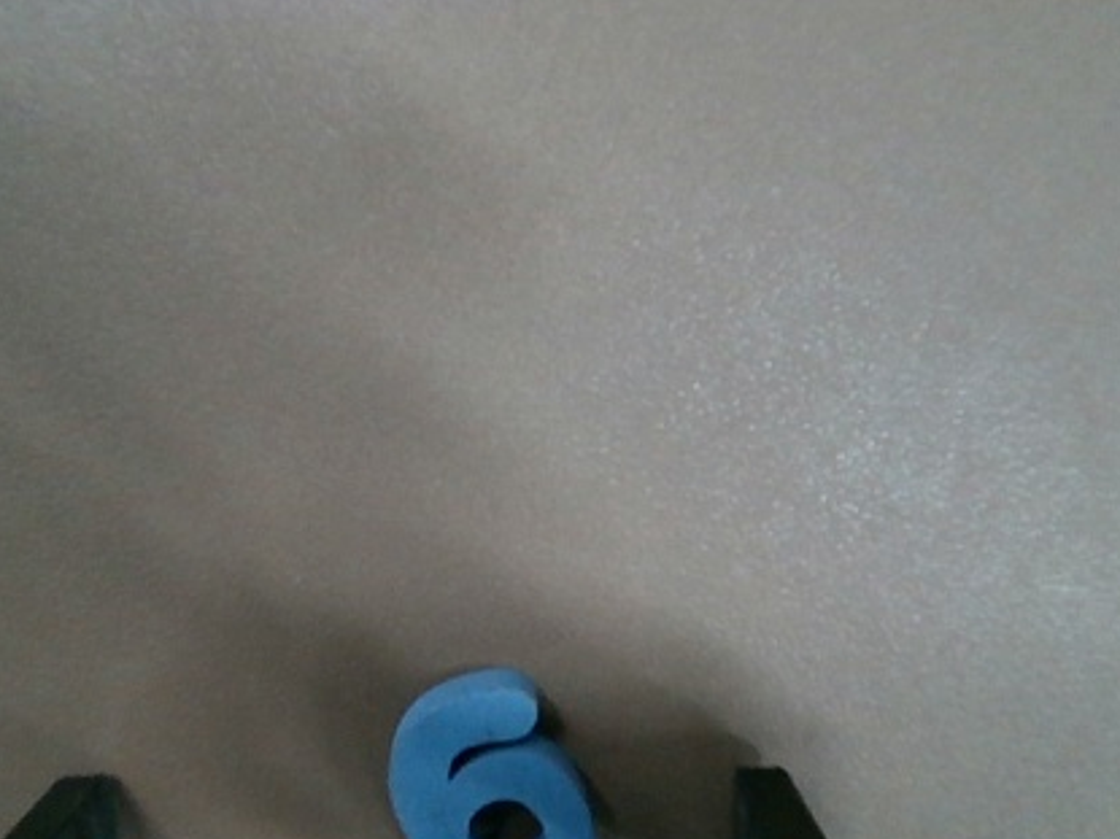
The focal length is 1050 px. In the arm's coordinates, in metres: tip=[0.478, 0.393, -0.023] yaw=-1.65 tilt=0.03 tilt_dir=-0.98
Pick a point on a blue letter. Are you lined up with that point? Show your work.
Blue letter: at (492, 807)
Spot straight below the gripper: (429, 786)
Error right in the picture ≈ 0.009 m
Error up in the picture ≈ 0.007 m (as if seen from straight overhead; perspective puts the point's pixel below the landing spot)
Picture right, in the arm's axes = (cos(yaw), sin(yaw)) = (cos(-1.65), sin(-1.65)) = (-0.079, -0.997)
Picture up, in the arm's axes = (-sin(yaw), cos(yaw)) = (0.997, -0.079)
Move = error right · picture right + error up · picture up = 0.009 · (-0.079, -0.997) + 0.007 · (0.997, -0.079) = (0.006, -0.010) m
Goal = tip + move = (0.478, 0.393) + (0.006, -0.010) = (0.484, 0.383) m
Distance to move = √(0.006² + (-0.010)²) = 0.012 m
Lined up (within 0.02 m)? 0.012 < 0.02, so yes
